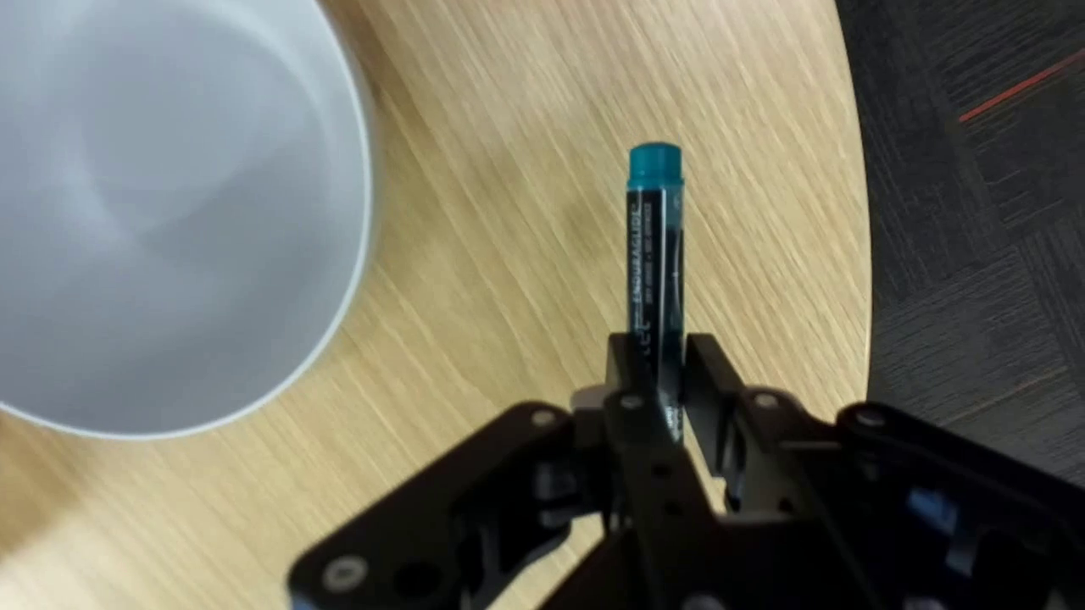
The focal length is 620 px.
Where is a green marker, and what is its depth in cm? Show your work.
Position in the image: (653, 196)
Opposite edges: (628, 292), (682, 291)
Span in the image = sqrt((682 - 628)^2 + (292 - 291)^2) = 54 px
Real span: about 1.4 cm
Depth = focal length * real span / span in the image = 620 * 1.4 / 54 = 16.1 cm
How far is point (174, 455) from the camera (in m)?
0.277
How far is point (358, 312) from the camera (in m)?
0.253
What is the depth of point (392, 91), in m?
0.229
